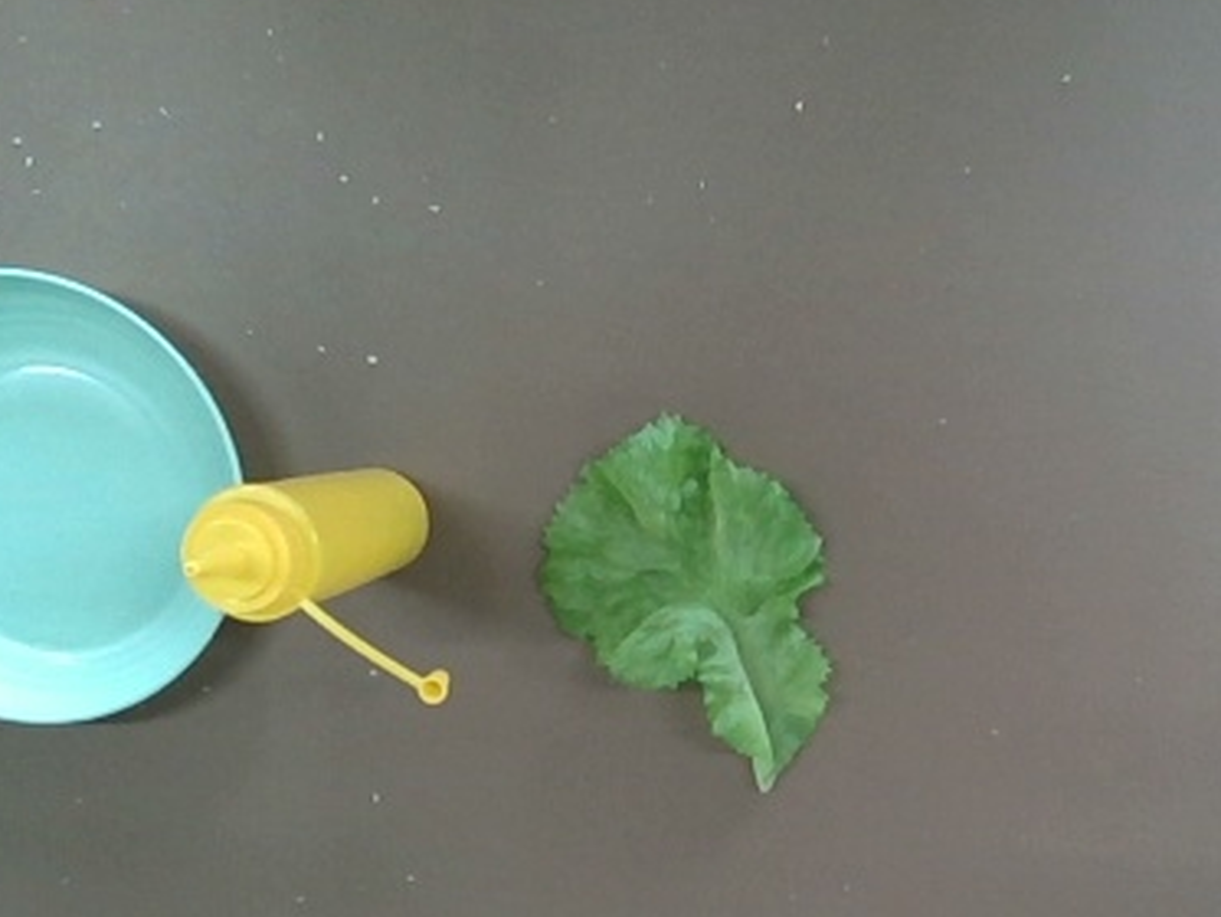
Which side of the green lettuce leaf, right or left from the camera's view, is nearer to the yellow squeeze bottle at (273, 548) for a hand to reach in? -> left
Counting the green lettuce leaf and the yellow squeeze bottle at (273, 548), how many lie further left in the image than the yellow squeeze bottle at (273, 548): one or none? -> none
